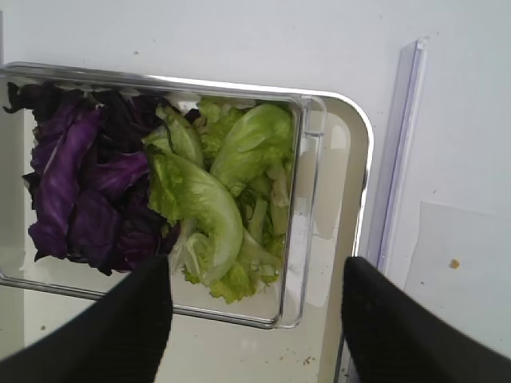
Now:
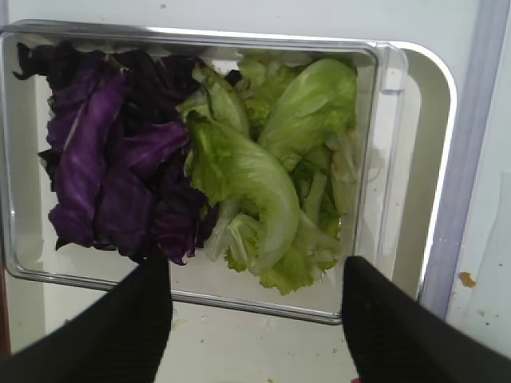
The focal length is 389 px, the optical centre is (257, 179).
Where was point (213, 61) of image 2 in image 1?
[177, 101]
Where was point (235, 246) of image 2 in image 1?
[190, 260]
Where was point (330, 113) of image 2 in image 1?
[269, 149]
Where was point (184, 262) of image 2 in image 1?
hidden
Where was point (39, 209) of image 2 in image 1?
[22, 224]
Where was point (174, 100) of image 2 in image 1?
[142, 132]
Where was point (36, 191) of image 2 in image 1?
[19, 209]
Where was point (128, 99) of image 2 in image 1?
[101, 131]
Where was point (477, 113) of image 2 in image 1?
[397, 151]
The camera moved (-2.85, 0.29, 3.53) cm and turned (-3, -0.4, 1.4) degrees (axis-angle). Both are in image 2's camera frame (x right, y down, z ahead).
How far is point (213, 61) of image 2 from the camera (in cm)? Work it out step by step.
Same point in image 1: (177, 101)
Lens distortion: small
With the camera's turn undone = (177, 101) rotated by (3, 0.4, -1.4) degrees = (177, 82)
Disparity in x = 177 - 213 = -36 px
Pixels from centre = 177 - 257 = -80 px
Depth = (focal length · move right - pixels from centre · move ahead) / disparity = (389 · (-2.85) - (-80) · 3.53) / (-36) = (-1108.65 - (-282.4)) / (-36) = -826.25 / (-36) = 23.0 cm
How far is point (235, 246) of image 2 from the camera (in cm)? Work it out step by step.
Same point in image 1: (190, 260)
Lens distortion: small
With the camera's turn undone = (190, 260) rotated by (3, 0.4, -1.4) degrees = (195, 240)
Disparity in x = 195 - 235 = -40 px
Pixels from centre = 195 - 257 = -62 px
Depth = (focal length · move right - pixels from centre · move ahead) / disparity = (389 · (-2.85) - (-62) · 3.53) / (-40) = (-1108.65 - (-218.86)) / (-40) = -889.79 / (-40) = 22.2 cm
